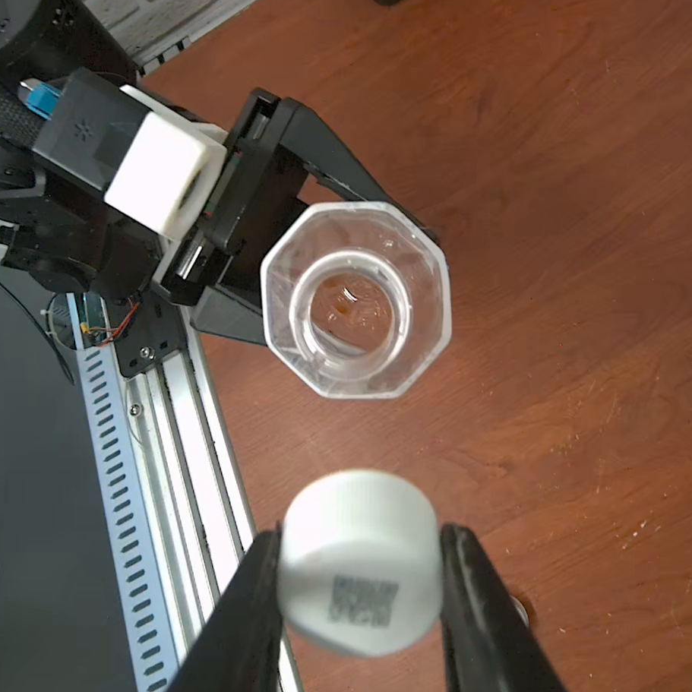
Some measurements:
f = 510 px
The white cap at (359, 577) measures 27 mm across.
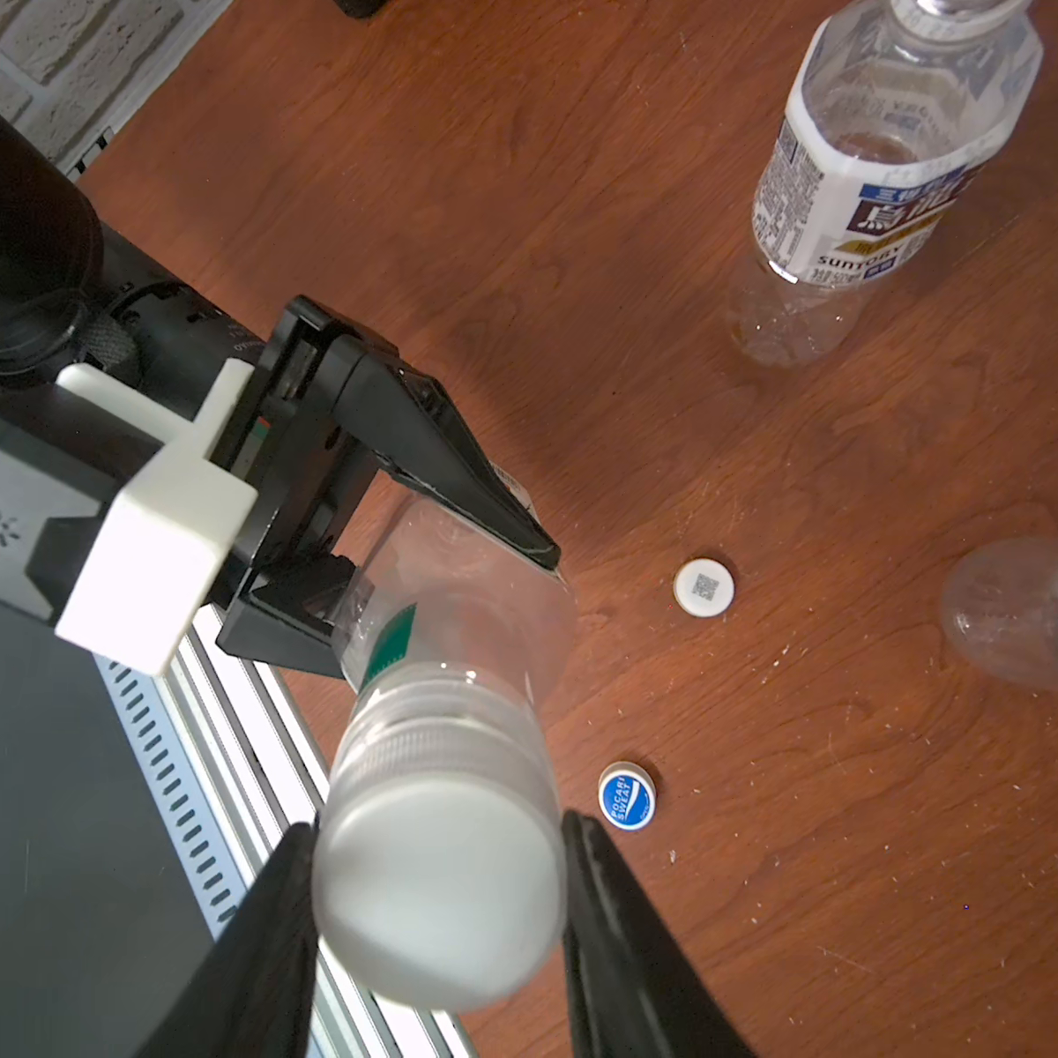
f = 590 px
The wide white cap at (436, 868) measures 34 mm across.
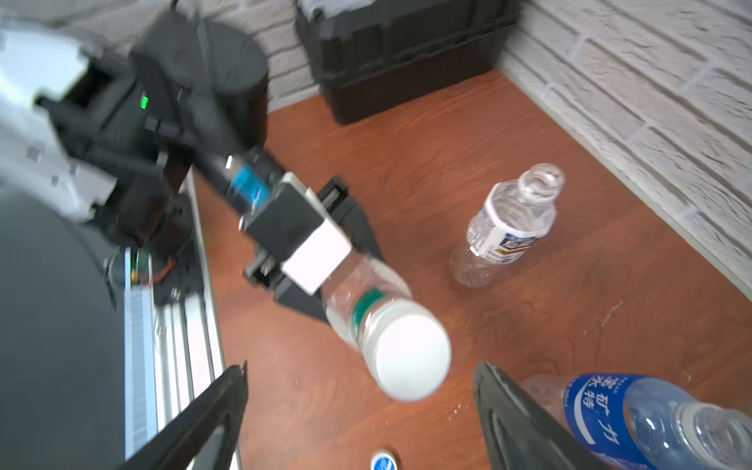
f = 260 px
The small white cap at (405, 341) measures 37 mm across.
